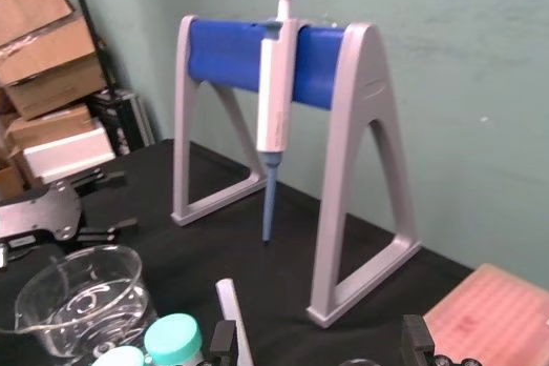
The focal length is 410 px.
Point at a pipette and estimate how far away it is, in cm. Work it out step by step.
Pixel: (278, 44)
Edges: (259, 112), (288, 116)
Apparent size = √((288 - 259)² + (116 - 112)²) = 29 px
Actual size ≈ 2.7 cm
Depth = focal length · actual size / apparent size = 410 · 2.7 / 29 = 38.2 cm
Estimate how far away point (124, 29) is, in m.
1.588
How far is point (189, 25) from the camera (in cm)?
50.8
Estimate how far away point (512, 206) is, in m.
0.693
